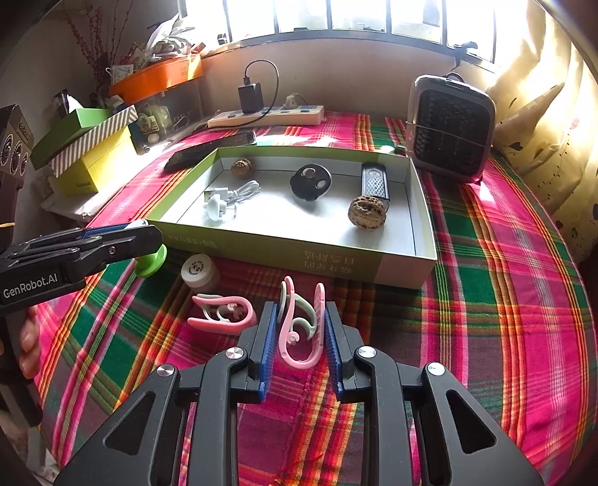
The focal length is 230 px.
* **cardboard box (x, y):** (299, 258)
